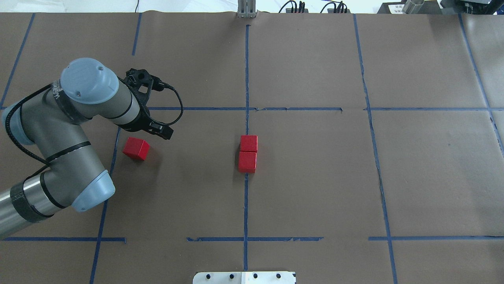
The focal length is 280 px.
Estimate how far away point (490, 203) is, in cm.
79.6
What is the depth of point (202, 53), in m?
0.978
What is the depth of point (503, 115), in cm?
89.6
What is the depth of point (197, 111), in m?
0.896
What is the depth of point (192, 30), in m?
1.014
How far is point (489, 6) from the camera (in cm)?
115.6
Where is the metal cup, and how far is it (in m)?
(411, 6), 1.077 m
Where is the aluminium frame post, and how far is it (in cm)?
(246, 8), 99.2 cm
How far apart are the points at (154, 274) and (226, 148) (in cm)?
39.4
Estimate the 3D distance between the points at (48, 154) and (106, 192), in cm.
11.1
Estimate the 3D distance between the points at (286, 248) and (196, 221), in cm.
25.9
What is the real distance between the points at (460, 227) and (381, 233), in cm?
22.8
